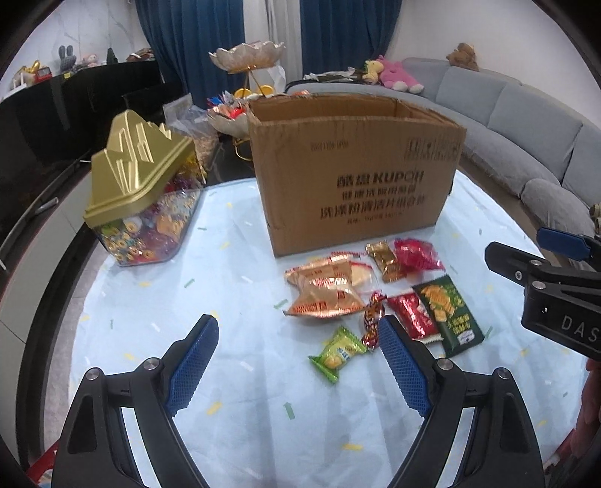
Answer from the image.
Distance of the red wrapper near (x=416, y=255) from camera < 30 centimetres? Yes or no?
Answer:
Yes
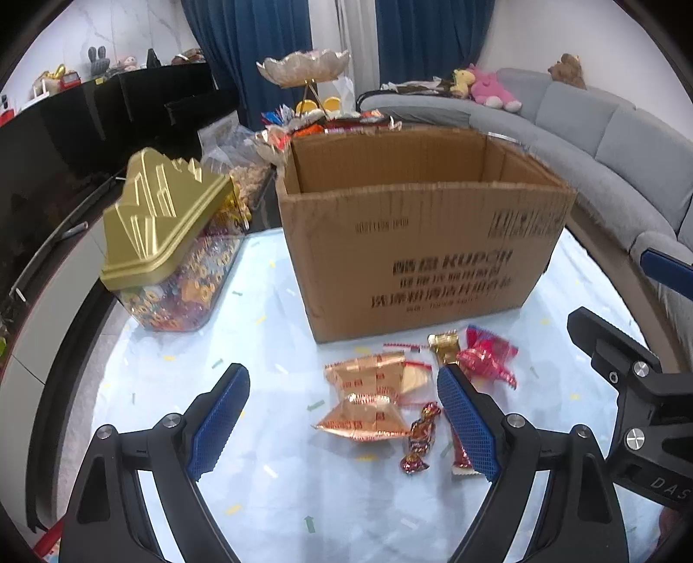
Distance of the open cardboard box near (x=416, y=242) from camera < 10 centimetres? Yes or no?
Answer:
No
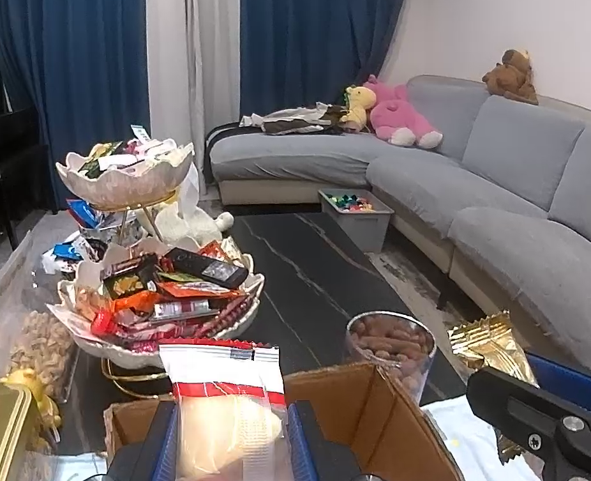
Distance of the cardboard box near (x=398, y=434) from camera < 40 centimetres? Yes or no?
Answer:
Yes
